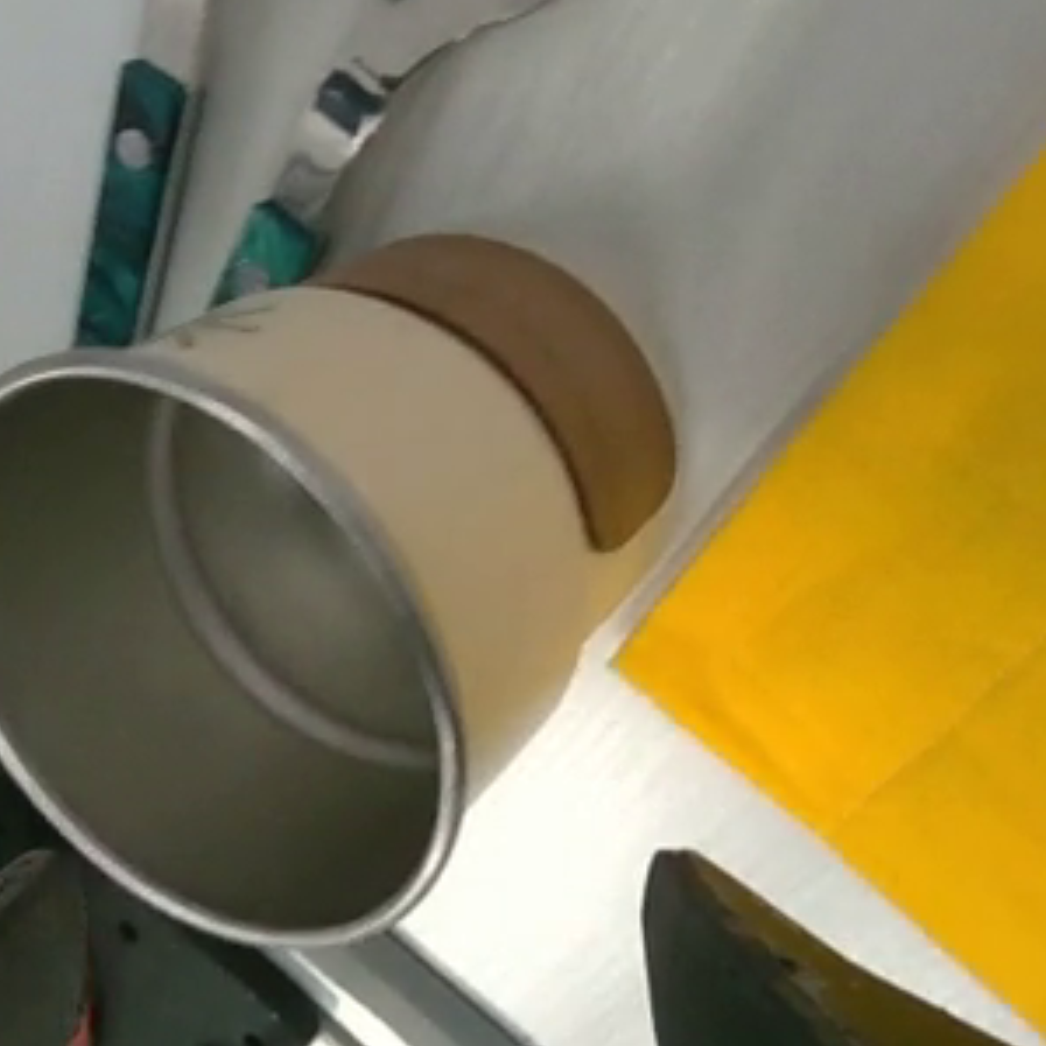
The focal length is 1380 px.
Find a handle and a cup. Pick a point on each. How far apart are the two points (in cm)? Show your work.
Handle: at (152, 92), depth ~ 20.9 cm
Cup: at (274, 564), depth ~ 21.5 cm
Gap in the image plane ~ 7.4 cm
Depth gap = 21.5 - 20.9 = 0.6 cm
Distance = sqrt(gap in the image plane**2 + depth gap**2) = sqrt(7.4**2 + 0.6**2) = 7.4 cm
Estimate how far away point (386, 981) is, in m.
0.310
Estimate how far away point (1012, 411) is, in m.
0.173
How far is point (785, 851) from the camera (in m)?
0.226
